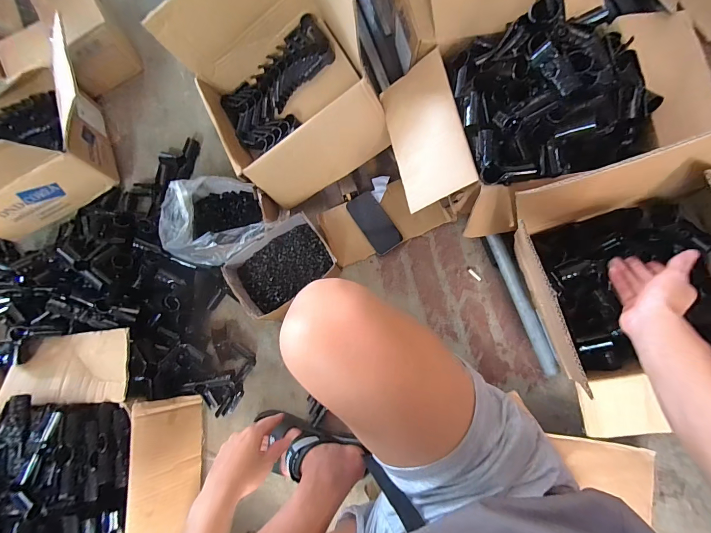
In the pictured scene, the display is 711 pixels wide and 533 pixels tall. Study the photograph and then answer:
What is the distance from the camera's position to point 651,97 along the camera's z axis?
55.1cm

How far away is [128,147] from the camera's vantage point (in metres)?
0.885

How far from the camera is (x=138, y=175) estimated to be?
852 millimetres

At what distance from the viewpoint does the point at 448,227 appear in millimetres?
766

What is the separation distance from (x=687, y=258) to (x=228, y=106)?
3.001 feet

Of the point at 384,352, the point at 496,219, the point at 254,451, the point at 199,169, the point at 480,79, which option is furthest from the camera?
the point at 199,169

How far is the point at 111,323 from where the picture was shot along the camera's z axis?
26.80 inches

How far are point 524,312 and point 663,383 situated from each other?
28.5cm

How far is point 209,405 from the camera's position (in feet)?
2.361

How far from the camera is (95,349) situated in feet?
2.174

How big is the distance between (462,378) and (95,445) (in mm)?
657

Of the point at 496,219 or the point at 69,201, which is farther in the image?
the point at 69,201

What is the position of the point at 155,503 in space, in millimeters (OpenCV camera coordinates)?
(-368, 438, 614)

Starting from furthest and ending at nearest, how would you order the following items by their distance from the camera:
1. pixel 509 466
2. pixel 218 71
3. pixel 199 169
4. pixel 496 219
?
1. pixel 199 169
2. pixel 218 71
3. pixel 496 219
4. pixel 509 466

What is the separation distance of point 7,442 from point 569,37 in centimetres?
118.5

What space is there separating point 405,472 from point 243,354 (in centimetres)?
47.2

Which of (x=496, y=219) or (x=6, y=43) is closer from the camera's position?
(x=496, y=219)

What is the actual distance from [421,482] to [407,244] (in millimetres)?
483

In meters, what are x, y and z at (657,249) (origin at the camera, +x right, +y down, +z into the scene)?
(0.526, -0.029, 0.580)

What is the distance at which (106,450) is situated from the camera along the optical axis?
60.0cm

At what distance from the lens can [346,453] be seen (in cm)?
63.2

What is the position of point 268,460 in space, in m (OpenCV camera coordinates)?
(-0.126, 0.281, 0.482)

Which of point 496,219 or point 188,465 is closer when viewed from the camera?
point 496,219
